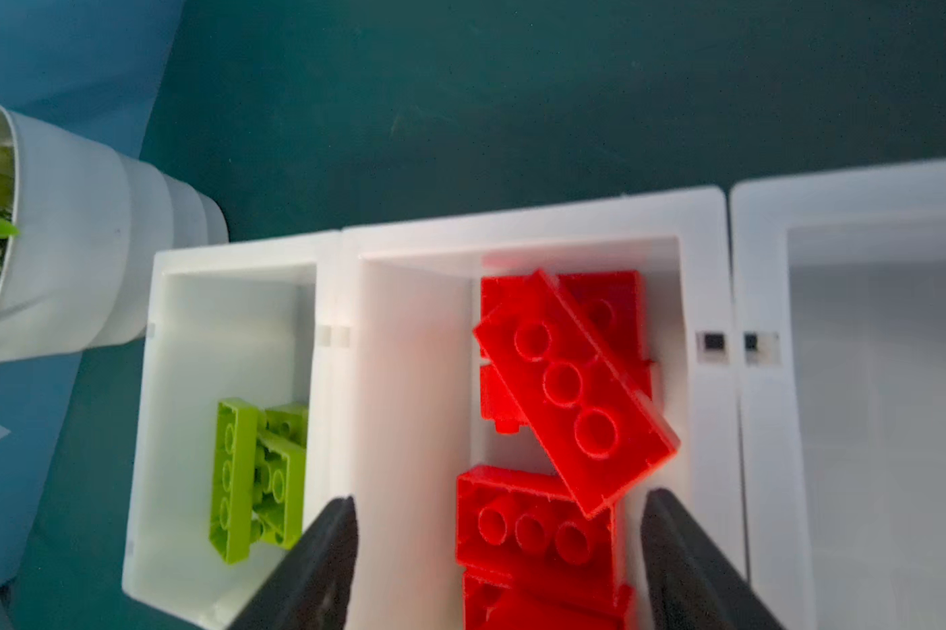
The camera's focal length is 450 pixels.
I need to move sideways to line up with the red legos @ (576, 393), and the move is 3.0 centimeters to the right.
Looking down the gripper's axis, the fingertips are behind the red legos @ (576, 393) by 4.4 centimeters.
